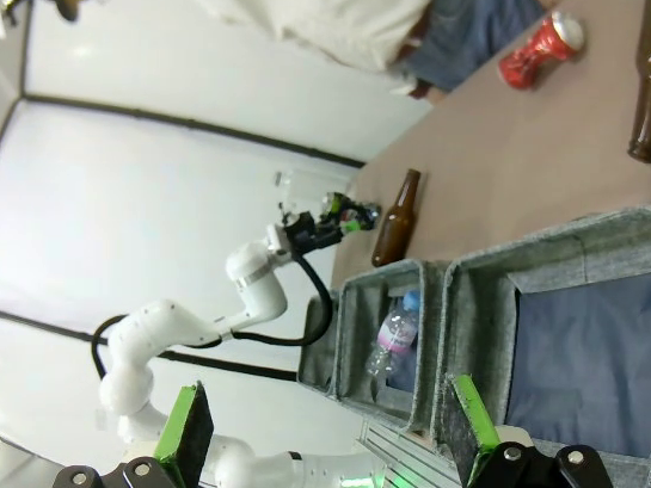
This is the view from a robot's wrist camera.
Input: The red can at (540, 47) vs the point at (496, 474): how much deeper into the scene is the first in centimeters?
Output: 34.7 centimetres
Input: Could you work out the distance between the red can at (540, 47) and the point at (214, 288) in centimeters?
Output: 130.7 centimetres
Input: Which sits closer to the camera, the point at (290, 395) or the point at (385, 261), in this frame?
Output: The point at (385, 261)
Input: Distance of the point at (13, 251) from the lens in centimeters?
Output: 130.2 centimetres
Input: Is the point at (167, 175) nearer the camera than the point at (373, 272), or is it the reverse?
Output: The point at (373, 272)
